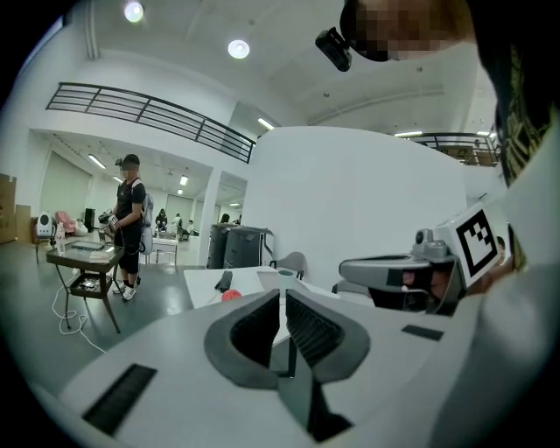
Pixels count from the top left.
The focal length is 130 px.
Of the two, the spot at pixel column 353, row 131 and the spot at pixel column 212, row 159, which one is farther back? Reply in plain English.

The spot at pixel column 212, row 159, I'd say.

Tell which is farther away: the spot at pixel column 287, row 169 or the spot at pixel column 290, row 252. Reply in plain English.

The spot at pixel column 287, row 169.

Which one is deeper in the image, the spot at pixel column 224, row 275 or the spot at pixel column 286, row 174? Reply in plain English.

The spot at pixel column 286, row 174 is farther.

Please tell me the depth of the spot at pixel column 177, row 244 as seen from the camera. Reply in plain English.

Depth: 2.48 m.

